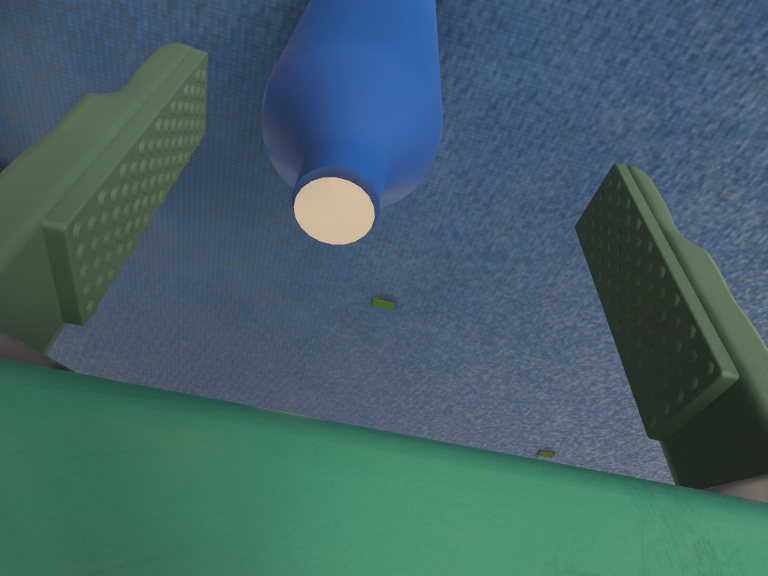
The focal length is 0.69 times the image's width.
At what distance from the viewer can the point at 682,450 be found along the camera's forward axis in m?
0.10

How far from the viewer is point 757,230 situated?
32.9 cm

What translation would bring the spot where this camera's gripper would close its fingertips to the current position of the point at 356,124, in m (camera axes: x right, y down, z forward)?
(-0.014, -0.006, -0.001)

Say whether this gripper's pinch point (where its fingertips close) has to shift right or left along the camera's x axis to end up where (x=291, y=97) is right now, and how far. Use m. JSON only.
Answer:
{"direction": "left", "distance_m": 0.032}

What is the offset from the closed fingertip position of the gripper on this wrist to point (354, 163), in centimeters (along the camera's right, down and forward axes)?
(-1.4, 0.6, -1.1)

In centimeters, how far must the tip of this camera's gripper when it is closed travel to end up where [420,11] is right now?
7.7

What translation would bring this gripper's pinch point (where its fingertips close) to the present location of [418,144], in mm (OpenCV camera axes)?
(3, -4, 12)

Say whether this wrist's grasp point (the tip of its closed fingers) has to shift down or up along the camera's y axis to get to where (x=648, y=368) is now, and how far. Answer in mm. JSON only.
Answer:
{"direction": "down", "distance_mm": 53}

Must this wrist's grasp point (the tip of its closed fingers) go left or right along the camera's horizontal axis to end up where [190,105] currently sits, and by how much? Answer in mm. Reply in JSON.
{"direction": "left", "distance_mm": 50}

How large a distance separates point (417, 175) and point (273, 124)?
45 mm

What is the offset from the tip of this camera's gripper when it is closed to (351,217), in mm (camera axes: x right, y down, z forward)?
(-15, 19, -8)

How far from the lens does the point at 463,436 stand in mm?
499

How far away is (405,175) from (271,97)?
44mm

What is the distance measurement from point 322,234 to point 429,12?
0.12 meters

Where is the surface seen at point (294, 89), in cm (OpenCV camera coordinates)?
(-2.4, -5.4, 14.6)

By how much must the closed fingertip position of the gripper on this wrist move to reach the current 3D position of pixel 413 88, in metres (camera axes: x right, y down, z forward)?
(0.001, -0.018, 0.006)

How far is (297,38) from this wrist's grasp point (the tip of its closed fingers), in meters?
0.05

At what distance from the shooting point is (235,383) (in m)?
0.46

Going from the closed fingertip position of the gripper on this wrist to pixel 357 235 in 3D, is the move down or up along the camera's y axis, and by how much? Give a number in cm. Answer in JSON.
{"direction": "down", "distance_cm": 2.3}

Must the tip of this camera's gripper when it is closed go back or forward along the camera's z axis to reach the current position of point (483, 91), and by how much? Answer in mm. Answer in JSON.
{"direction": "forward", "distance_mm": 138}
